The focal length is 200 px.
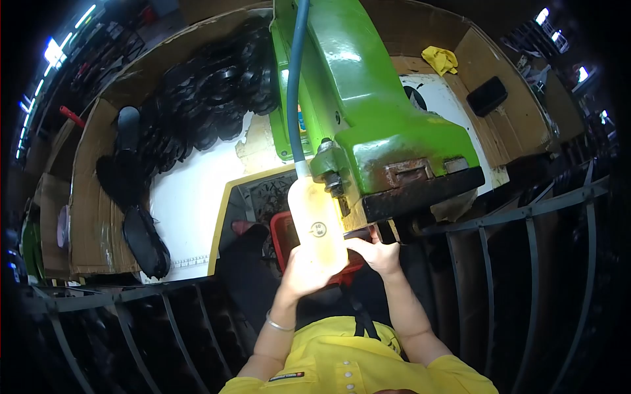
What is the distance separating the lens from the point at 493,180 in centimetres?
45.3

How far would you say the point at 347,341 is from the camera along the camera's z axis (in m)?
0.327

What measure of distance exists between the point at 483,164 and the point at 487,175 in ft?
0.128

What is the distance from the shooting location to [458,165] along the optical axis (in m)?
0.075

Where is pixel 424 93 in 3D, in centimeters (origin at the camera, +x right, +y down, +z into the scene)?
(34.9, -35.2, 51.6)

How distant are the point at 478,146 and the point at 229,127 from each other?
740mm

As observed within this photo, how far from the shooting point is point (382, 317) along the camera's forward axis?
437mm

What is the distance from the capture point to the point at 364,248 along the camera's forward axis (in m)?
0.287

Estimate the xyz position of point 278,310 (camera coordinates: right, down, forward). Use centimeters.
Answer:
(-6.6, 19.0, 31.4)

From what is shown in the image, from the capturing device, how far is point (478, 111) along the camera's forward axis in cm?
50.2

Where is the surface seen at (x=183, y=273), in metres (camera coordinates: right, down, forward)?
(-0.334, 0.179, 0.403)

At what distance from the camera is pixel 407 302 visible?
31.9 centimetres

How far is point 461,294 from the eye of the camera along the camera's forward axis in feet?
2.424

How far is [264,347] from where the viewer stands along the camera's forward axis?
326mm
